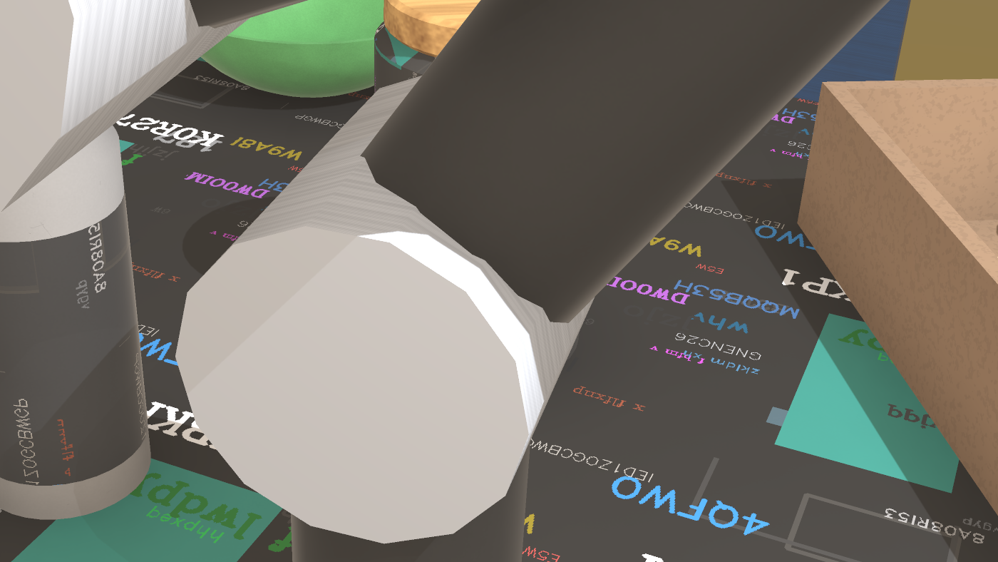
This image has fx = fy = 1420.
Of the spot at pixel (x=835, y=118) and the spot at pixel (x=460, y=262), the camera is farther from the spot at pixel (x=835, y=118).
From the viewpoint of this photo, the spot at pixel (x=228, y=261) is 11.5 inches away.
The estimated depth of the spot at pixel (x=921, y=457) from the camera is 21.3 inches.
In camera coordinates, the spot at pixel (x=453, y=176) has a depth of 11.2 inches.
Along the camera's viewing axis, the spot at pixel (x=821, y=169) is 26.2 inches out.
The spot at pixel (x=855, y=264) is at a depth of 24.8 inches.
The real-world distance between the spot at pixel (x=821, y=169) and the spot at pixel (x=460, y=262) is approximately 16.4 inches.
